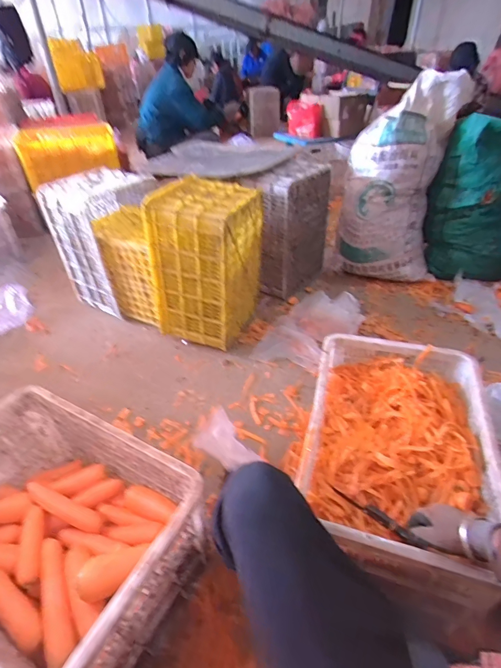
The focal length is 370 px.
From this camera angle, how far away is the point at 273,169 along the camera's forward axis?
4.654 feet

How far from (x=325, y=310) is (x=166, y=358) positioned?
0.62m

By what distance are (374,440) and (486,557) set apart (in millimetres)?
308

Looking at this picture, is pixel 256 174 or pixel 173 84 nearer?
pixel 256 174

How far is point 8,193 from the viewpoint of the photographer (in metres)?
2.06

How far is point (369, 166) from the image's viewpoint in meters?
1.51

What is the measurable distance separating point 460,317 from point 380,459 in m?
0.96

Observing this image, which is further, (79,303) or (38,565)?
(79,303)

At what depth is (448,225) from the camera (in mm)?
1522

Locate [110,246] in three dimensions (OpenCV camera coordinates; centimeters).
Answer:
(-49.1, -30.8, 129.2)

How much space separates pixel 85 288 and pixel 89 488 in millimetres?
946

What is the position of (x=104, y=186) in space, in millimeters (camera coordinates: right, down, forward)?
(-537, -543, 1357)

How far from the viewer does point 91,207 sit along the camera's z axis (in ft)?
5.08

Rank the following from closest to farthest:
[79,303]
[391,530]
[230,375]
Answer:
[391,530], [230,375], [79,303]

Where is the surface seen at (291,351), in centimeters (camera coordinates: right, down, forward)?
(14.5, 6.0, 129.6)

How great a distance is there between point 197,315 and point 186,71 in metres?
1.80

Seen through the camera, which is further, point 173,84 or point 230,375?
point 173,84

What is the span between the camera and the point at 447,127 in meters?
1.37

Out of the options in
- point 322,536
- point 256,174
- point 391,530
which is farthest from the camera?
point 256,174

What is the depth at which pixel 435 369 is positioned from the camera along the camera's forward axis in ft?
3.03

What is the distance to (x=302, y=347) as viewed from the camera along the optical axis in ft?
4.27

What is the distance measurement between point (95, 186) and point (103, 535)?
1.17 meters

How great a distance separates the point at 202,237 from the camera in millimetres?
1091
